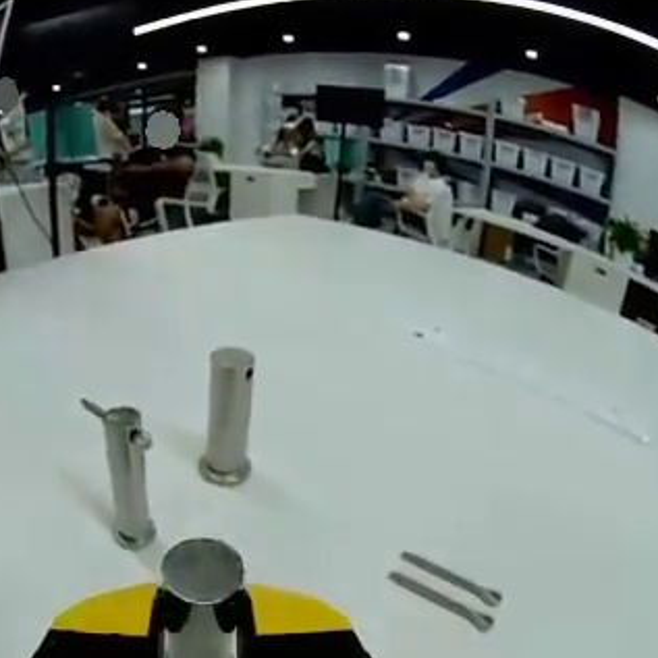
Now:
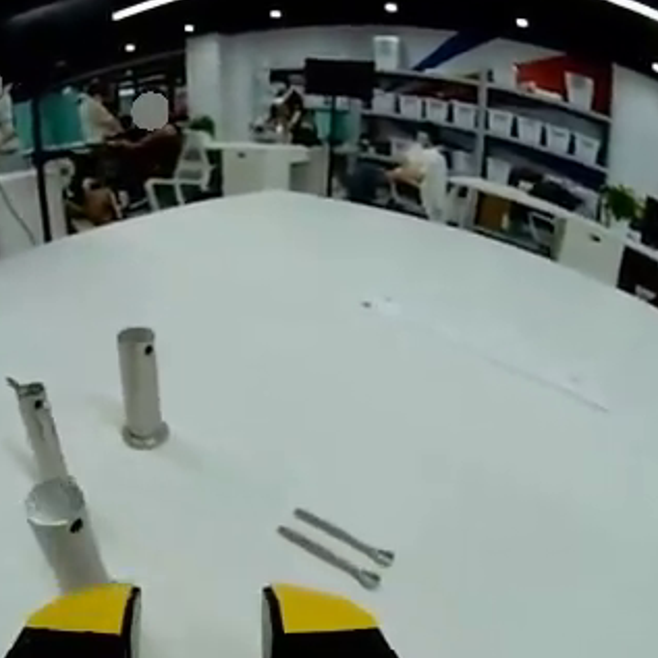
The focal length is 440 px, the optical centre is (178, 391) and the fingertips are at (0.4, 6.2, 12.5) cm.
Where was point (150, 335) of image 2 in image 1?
[249, 357]
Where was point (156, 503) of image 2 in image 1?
[250, 549]
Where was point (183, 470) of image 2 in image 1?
[267, 508]
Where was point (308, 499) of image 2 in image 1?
[406, 538]
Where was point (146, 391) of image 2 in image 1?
[237, 421]
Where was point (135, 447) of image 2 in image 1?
[215, 483]
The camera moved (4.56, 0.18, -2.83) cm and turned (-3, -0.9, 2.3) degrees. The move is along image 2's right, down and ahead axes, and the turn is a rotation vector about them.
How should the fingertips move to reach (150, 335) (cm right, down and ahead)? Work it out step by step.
In image 1: (249, 357)
Lens distortion: small
With the camera's turn undone = (249, 357) rotated by (3, 0.9, -2.3) degrees = (255, 331)
Parallax in x = 255 - 150 = 105 px
Pixels from centre = 255 - 178 = 77 px
Depth = (focal length * move right - pixels from centre * move ahead) / parallax = (440 * 4.56 - 77 * (-2.83)) / 105 = (2006.4 - (-217.91)) / 105 = 2224.31 / 105 = 21.2 cm
Right of the camera = (x - centre x) * depth / focal length = (150 - 178) * 21.2 / 440 = -1.3 cm
Down from the camera = (y - centre y) * depth / focal length = (335 - 391) * 21.2 / 440 = -2.7 cm
Offset = (right, down, depth) - fingertips = (-1.3, -2.7, 21.2) - (0.4, 6.2, 12.5) = (-1.7, -8.9, 8.7) cm
Between the fingers? no
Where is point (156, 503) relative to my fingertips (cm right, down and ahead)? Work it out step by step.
In image 1: (250, 549)
Lens distortion: small
With the camera's turn undone = (250, 549) rotated by (3, 0.9, -2.3) degrees = (262, 521)
Parallax in x = 262 - 156 = 106 px
Pixels from centre = 262 - 178 = 84 px
Depth = (focal length * move right - pixels from centre * move ahead) / parallax = (440 * 4.56 - 84 * (-2.83)) / 106 = (2006.4 - (-237.72)) / 106 = 2244.12 / 106 = 21.2 cm
Right of the camera = (x - centre x) * depth / focal length = (156 - 178) * 21.2 / 440 = -1.1 cm
Down from the camera = (y - centre y) * depth / focal length = (503 - 391) * 21.2 / 440 = 5.4 cm
Offset = (right, down, depth) - fingertips = (-1.1, 5.4, 21.2) - (0.4, 6.2, 12.5) = (-1.5, -0.8, 8.7) cm
Between the fingers? no
